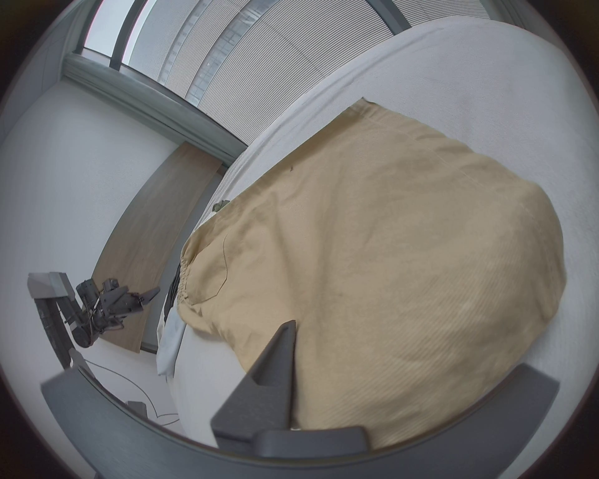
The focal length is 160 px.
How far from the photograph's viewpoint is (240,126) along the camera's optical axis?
1.048m

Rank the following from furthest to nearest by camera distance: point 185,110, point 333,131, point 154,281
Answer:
point 185,110 > point 154,281 > point 333,131

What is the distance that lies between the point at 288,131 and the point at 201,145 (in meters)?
1.124

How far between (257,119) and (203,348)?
1.325m

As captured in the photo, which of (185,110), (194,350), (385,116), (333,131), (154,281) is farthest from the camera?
(185,110)

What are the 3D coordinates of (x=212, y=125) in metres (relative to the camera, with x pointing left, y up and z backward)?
(0.654, 0.871, -0.976)

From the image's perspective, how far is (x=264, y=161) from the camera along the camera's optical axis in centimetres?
41.8

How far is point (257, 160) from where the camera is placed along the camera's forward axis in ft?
1.608

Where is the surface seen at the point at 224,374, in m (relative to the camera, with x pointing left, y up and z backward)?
(0.091, -0.163, -0.151)

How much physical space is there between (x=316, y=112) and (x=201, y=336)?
0.528 metres

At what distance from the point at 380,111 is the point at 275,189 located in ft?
0.626

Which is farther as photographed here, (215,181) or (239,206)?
(215,181)

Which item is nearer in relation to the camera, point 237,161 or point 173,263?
point 173,263

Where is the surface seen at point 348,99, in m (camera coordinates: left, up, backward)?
(-0.091, 0.257, -0.231)

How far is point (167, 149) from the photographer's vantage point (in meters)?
0.987

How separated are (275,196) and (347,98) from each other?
24.0cm

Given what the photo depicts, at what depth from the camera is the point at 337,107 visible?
0.246 metres

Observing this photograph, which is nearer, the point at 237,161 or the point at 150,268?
the point at 150,268

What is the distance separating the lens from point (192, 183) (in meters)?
1.024

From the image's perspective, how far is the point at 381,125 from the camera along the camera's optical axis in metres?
0.151

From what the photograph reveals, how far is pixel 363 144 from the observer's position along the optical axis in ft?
0.524

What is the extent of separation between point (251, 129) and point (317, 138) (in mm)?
1159

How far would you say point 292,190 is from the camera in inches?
8.83
